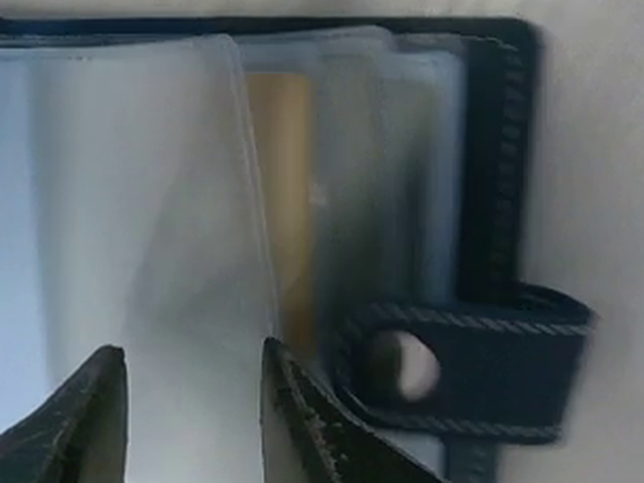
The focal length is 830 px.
> What depth does the camera see the point at (x=478, y=306) at, in centimetres? Number only.
14.1
> What depth does the camera see the point at (x=167, y=133) at, in centimetres? Number only.
15.2
> What depth does the camera see the point at (x=283, y=235) at, in centimetres? Number only.
15.0
> What depth does the camera see the point at (x=68, y=79) at, in centimetres? Number only.
15.6
> What depth does the camera see the point at (x=404, y=334) at, in centimetres? Number only.
14.0
